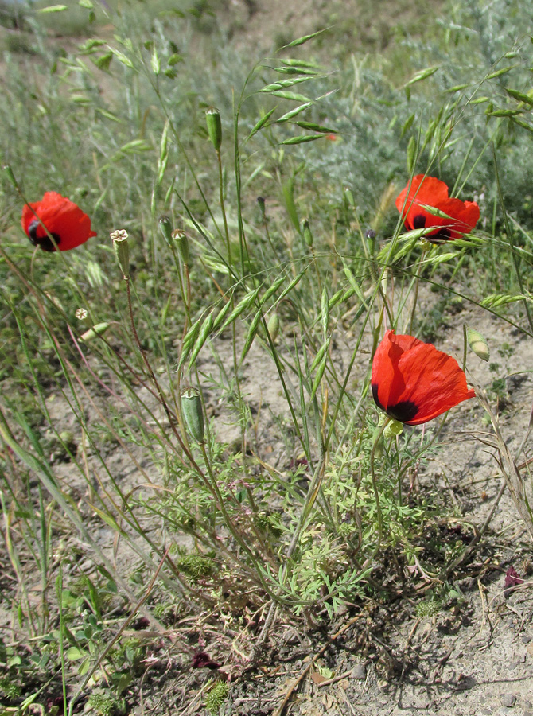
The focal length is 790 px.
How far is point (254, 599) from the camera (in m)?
0.41
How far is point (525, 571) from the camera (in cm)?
39.6
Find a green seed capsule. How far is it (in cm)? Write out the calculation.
Position in the image: (193, 413)
Endpoints: (188, 387), (200, 442)
Apparent span = √((200 − 188)² + (442 − 387)²) = 56 px
True span ≈ 2.2 cm
Distance = focal length × true span ÷ apparent span = 790 × 2.2 ÷ 56 = 31.0 cm
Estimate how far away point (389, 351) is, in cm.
31.1
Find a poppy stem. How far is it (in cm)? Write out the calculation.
Position in the image: (375, 495)
Endpoints: (371, 563), (385, 418)
Apparent span = √((385 − 371)² + (563 − 418)²) = 146 px
True span ≈ 6.2 cm
Distance = focal length × true span ÷ apparent span = 790 × 6.2 ÷ 146 = 33.5 cm
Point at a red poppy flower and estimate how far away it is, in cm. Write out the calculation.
Position in the image: (415, 379)
Endpoints: (374, 359), (461, 402)
Apparent span = √((461 − 374)² + (402 − 359)²) = 97 px
True span ≈ 3.9 cm
Distance = focal length × true span ÷ apparent span = 790 × 3.9 ÷ 97 = 31.8 cm
